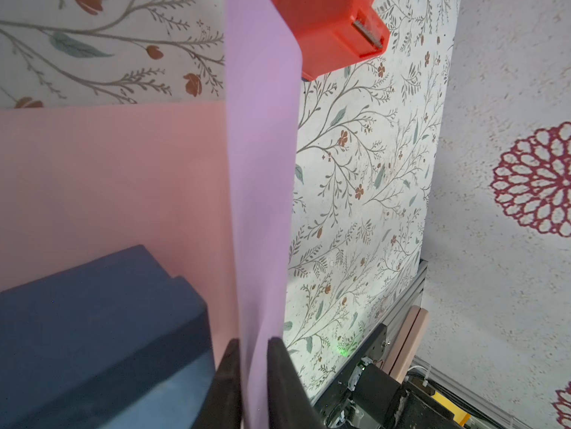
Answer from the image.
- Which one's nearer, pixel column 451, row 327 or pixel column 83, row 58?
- pixel column 83, row 58
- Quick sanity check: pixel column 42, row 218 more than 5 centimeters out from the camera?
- yes
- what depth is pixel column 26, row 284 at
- about 10.2 centimeters
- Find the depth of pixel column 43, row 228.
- about 10.2 centimeters
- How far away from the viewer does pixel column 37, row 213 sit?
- about 9.9 centimeters
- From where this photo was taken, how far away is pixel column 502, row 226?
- about 50.0 centimeters
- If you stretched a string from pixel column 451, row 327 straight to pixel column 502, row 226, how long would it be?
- about 27.5 centimeters
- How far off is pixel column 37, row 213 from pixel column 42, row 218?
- about 0.3 centimeters
